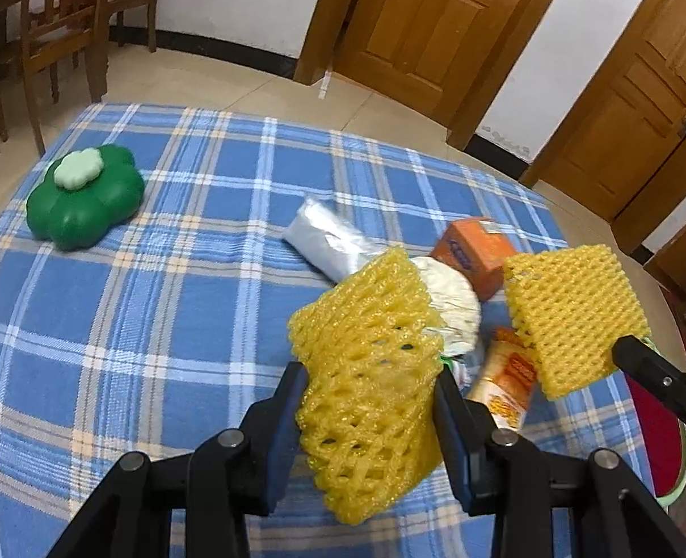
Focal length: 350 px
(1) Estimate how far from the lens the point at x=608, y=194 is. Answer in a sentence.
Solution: Its depth is about 172.8 centimetres.
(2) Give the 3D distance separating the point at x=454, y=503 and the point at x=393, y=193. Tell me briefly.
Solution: Just about 24.7 centimetres.
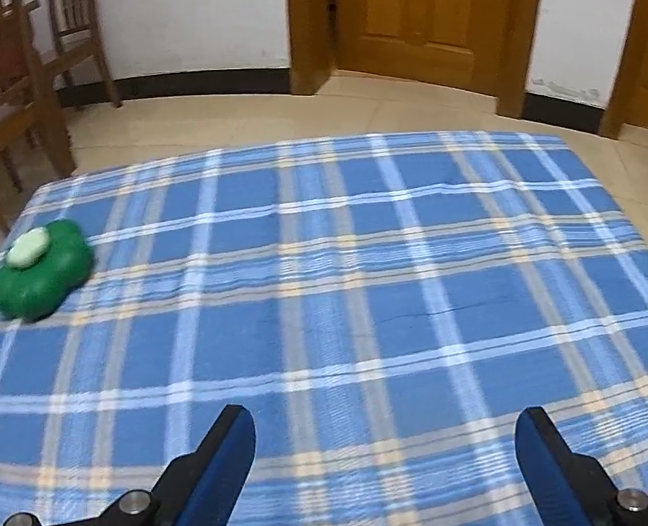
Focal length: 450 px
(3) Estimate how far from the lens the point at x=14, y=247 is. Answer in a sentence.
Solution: Its depth is about 28.1 centimetres.
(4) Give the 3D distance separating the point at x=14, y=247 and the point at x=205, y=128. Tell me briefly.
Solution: Just about 157.2 centimetres.
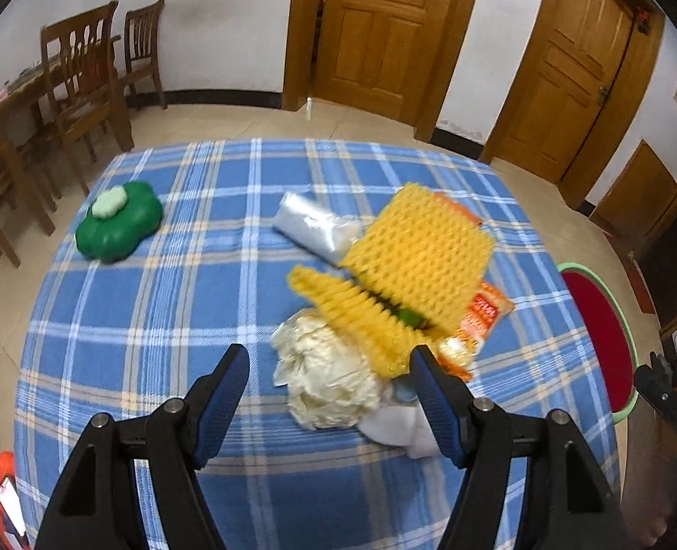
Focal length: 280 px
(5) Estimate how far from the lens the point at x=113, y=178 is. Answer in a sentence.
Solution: Its depth is about 25.3 centimetres.
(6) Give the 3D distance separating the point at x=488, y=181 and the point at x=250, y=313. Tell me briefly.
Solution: Just about 35.8 centimetres.
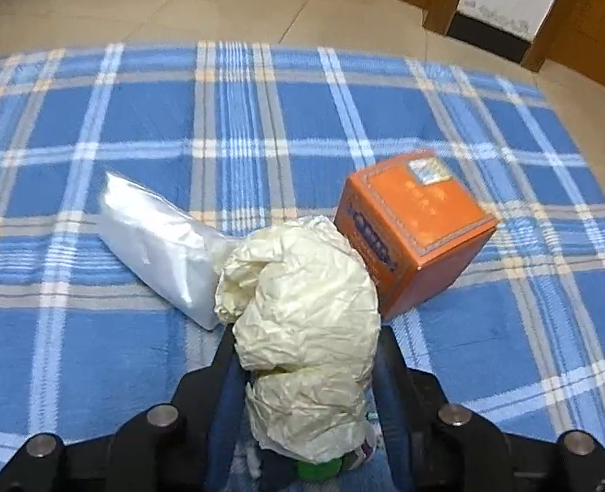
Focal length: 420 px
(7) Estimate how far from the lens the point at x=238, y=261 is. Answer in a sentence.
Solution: Its depth is about 11.1 centimetres.
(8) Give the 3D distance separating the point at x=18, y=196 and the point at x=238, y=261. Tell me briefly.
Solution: Just about 15.0 centimetres.
